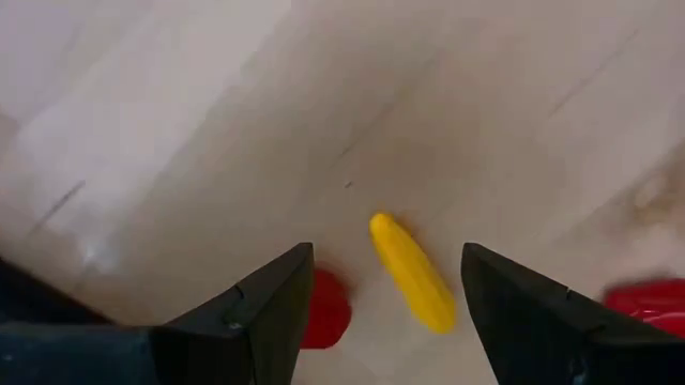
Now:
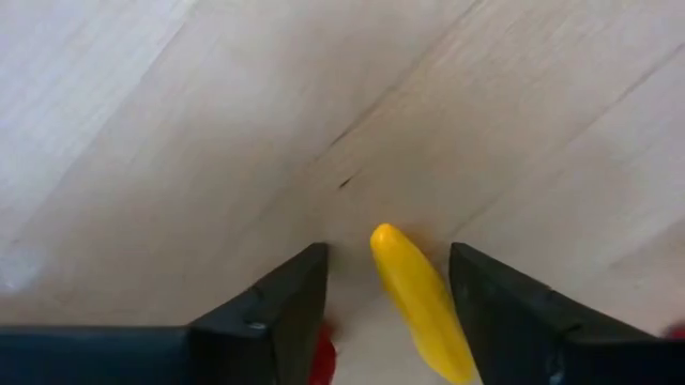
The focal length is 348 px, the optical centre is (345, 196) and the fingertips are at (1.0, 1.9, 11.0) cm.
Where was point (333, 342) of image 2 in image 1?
[348, 299]
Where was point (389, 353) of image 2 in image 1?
[389, 309]
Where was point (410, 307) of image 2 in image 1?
[402, 277]
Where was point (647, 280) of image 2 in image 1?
[584, 250]
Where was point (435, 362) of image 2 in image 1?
[422, 318]
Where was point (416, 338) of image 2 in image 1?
[408, 300]
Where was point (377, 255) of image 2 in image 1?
[375, 237]
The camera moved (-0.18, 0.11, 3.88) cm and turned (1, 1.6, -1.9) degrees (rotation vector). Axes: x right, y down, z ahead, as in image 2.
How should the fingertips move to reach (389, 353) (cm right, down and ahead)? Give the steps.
Match in image 1: (389, 309)
Lens distortion: small
Corrected for the turn = (389, 309) rotated by (-1, -1.6, 1.9) degrees = (376, 317)
Parallax in y = 317 - 353 = -36 px
Pixels from centre = 317 - 196 = 121 px
Depth = (focal length * move down - pixels from centre * move ahead) / parallax = (348 * 0.11 - 121 * 3.88) / (-36) = (38.28 - 469.48) / (-36) = -431.2 / (-36) = 12.0 cm
Right of the camera = (x - centre x) * depth / focal length = (389 - 345) * 12.0 / 348 = 1.5 cm
Down from the camera = (y - centre y) * depth / focal length = (353 - 196) * 12.0 / 348 = 5.4 cm
Offset = (right, down, depth) - fingertips = (1.5, 5.4, 12.0) - (1.0, 1.9, 11.0) = (0.5, 3.5, 1.0) cm
If I closed now, would that point be between the fingertips? no
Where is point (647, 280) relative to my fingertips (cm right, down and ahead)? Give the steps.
Match in image 1: (584, 250)
Lens distortion: small
Corrected for the turn = (584, 250) rotated by (-1, -1.6, 1.9) degrees = (569, 263)
Parallax in x = 569 - 647 = -78 px
Pixels from centre = 569 - 345 = 224 px
Depth = (focal length * move right - pixels from centre * move ahead) / parallax = (348 * (-0.18) - 224 * 3.88) / (-78) = (-62.64 - 869.12) / (-78) = -931.76 / (-78) = 11.9 cm
Right of the camera ~ 10.5 cm
Down from the camera ~ 2.9 cm
Offset = (right, down, depth) - fingertips = (10.5, 2.9, 11.9) - (1.0, 1.9, 11.0) = (9.5, 1.0, 0.9) cm
If I closed now, would that point be between the fingertips? no
